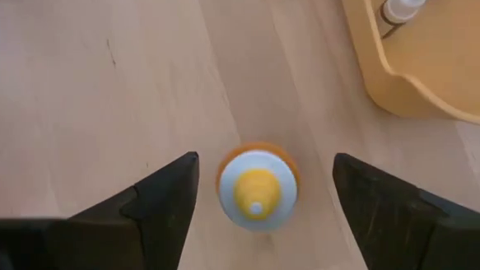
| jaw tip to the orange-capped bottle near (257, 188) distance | 3 cm |
